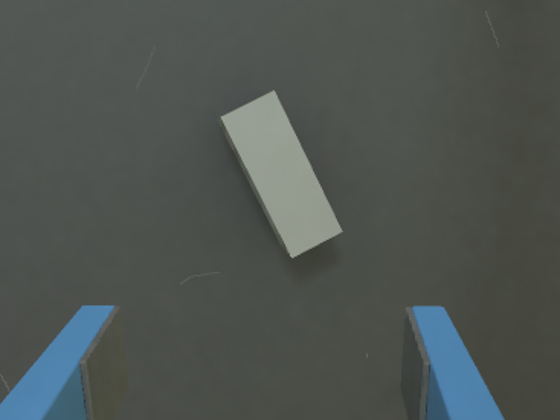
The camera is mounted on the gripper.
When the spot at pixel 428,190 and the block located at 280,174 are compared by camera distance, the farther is the spot at pixel 428,190.
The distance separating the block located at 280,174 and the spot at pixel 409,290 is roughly 13.1 centimeters.
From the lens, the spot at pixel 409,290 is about 42.0 centimeters away.
